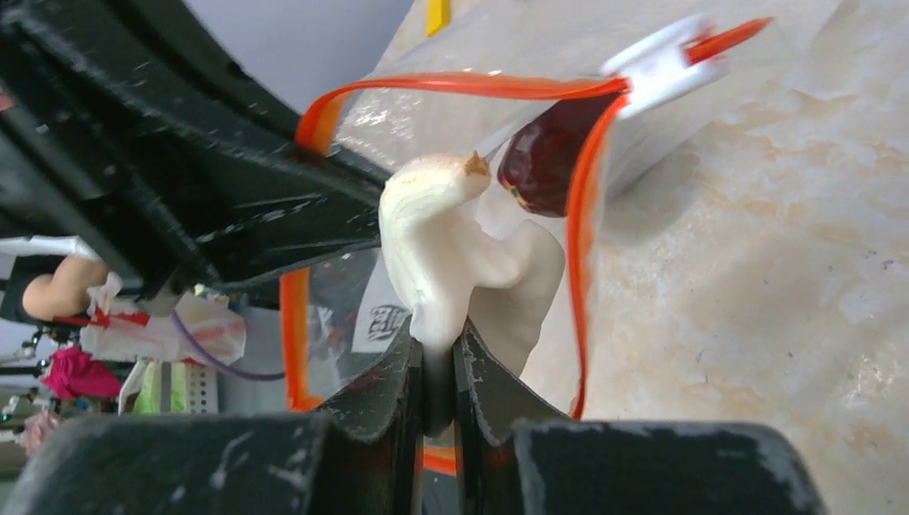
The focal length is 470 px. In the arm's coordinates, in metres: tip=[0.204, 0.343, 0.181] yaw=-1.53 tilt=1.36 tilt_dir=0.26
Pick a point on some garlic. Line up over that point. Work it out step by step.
Garlic: pixel (462, 274)
Going straight down, the gripper lands at: (659, 379)
Error right in the picture ≈ 0.022 m (measured parallel to the ground, though from here the point appears left of the landing spot)
Error up in the picture ≈ 0.007 m
Picture right, in the arm's axes = (cos(yaw), sin(yaw)) = (cos(-1.53), sin(-1.53)) = (0.041, -0.999)
Picture up, in the arm's axes = (-sin(yaw), cos(yaw)) = (0.999, 0.041)
Move = error right * picture right + error up * picture up = 0.022 * (0.041, -0.999) + 0.007 * (0.999, 0.041) = (0.008, -0.022) m
Target = tip + move = (0.204, 0.343) + (0.008, -0.022) = (0.212, 0.321) m
Distance to move = sqrt(0.008^2 + (-0.022)^2) = 0.023 m
Already lined up (within 0.02 m)? 0.023 >= 0.02, so no
